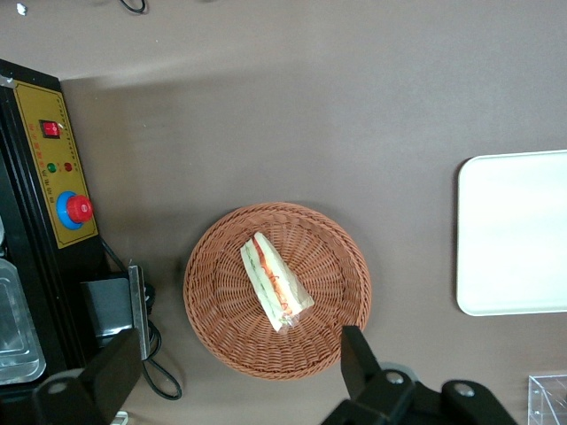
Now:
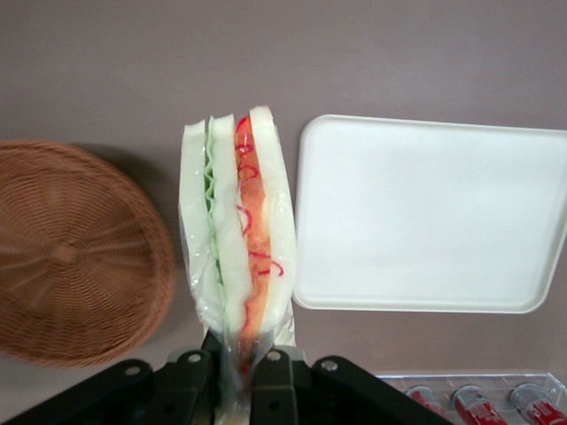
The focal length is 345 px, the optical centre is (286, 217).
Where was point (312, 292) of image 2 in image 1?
[473, 302]
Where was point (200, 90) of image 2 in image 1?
[375, 152]
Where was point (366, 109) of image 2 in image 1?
[506, 148]
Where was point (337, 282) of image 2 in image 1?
[493, 291]
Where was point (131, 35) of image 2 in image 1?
[324, 120]
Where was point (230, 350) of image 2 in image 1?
moved
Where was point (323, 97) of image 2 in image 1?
[471, 144]
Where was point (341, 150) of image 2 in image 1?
[489, 182]
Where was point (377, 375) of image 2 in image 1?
[540, 376]
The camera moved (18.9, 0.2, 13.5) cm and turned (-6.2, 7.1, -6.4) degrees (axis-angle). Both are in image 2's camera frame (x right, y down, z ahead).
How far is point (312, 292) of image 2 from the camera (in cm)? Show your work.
Same point in image 1: (473, 302)
Lens distortion: small
Without the rotation = (473, 302) rotated by (6.2, -7.1, 6.4) degrees = (410, 276)
Shift in x = 410 − 312 = 98 px
Pixels from centre = 410 − 286 = 124 px
Depth = (focal length × move right − pixels from centre × move ahead) ÷ shift = (345 × 18.9 − 124 × 13.5) ÷ 98 = (6520.5 − 1674) ÷ 98 = 4846.5 ÷ 98 = 49.5 cm
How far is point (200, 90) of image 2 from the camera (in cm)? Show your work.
Same point in image 1: (375, 152)
Lens distortion: small
Without the rotation = (375, 152) rotated by (6.2, -7.1, 6.4) degrees = (341, 123)
Shift in x = 341 − 200 = 141 px
Pixels from centre = 341 − 286 = 55 px
Depth = (focal length × move right − pixels from centre × move ahead) ÷ shift = (345 × 18.9 − 55 × 13.5) ÷ 141 = (6520.5 − 742.5) ÷ 141 = 5778 ÷ 141 = 41.0 cm
